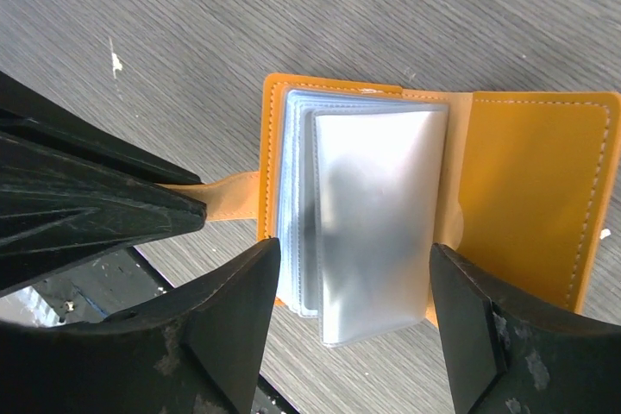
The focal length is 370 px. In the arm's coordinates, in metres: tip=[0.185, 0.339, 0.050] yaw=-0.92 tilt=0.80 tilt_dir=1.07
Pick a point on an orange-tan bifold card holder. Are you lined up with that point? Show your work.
Orange-tan bifold card holder: pixel (403, 170)
Where the gripper would land if lowered straight down: (350, 250)
Gap right in the picture ≈ 0.019 m
Gap up in the picture ≈ 0.032 m
Picture right, in the arm's axes = (cos(yaw), sin(yaw)) = (cos(-0.92), sin(-0.92)) = (0.606, -0.796)
Picture up, in the arm's axes = (-sin(yaw), cos(yaw)) = (0.796, 0.606)
Move = gap right × picture right + gap up × picture up = 0.019 × (0.606, -0.796) + 0.032 × (0.796, 0.606) = (0.037, 0.004) m
Goal = tip + move = (0.185, 0.339) + (0.037, 0.004) = (0.222, 0.343) m
Length of the move = √(0.037² + 0.004²) = 0.037 m
Lined up (within 0.02 m)? 0.037 ≥ 0.02, so no
